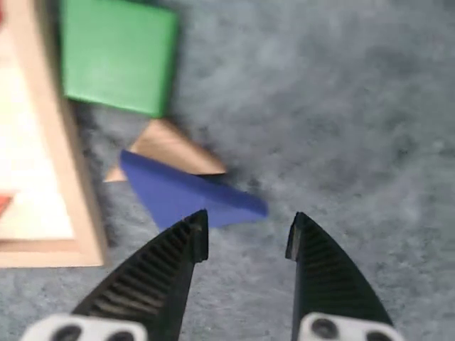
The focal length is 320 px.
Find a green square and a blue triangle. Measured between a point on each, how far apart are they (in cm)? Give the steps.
Green square: pixel (119, 42), depth ≈ 10.6 cm
Blue triangle: pixel (173, 193), depth ≈ 12.5 cm
Offset in the image plane ≈ 5.3 cm
Depth offset = 12.5 − 10.6 = 1.9 cm
Total distance = √(offset in the image plane² + depth offset²) = √(5.3² + 1.9²) = 5.6 cm
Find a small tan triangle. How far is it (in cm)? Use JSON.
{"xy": [161, 142], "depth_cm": 12.4}
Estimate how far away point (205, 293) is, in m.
0.17
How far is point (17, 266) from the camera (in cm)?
15.6
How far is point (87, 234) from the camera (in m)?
0.14
